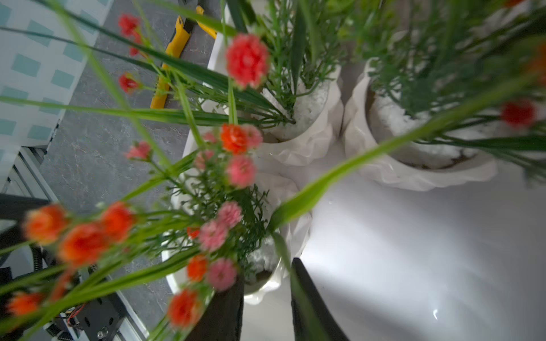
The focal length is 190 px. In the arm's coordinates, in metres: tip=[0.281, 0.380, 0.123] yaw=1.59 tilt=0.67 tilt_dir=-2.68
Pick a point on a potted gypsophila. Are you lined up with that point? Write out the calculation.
Potted gypsophila: at (448, 160)
Spot straight below the gripper: (299, 239)
Gap right in the picture ≈ 0.097 m
Gap up in the picture ≈ 0.056 m
Picture right, in the arm's axes = (cos(yaw), sin(yaw)) = (cos(1.59), sin(1.59)) = (-0.019, 1.000)
Picture up, in the arm's axes = (-sin(yaw), cos(yaw)) = (-1.000, -0.019)
Move = gap right × picture right + gap up × picture up = 0.097 × (-0.019, 1.000) + 0.056 × (-1.000, -0.019) = (-0.058, 0.096) m
Target = tip + move = (0.281, 0.380) + (-0.058, 0.096) = (0.223, 0.476) m
Length of the move = √((-0.058)² + 0.096²) = 0.112 m
Lined up (within 0.02 m)? 0.112 ≥ 0.02, so no
